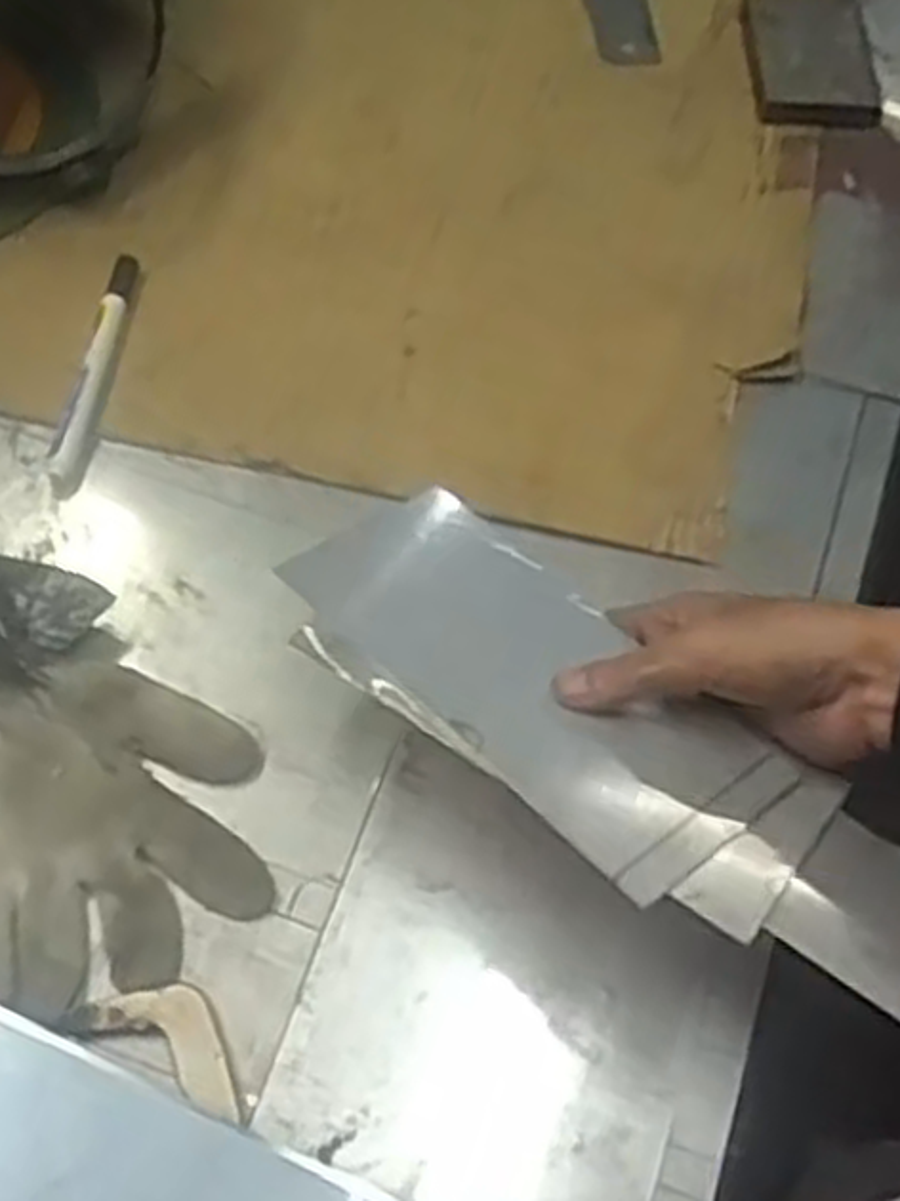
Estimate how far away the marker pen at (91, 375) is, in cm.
74.3
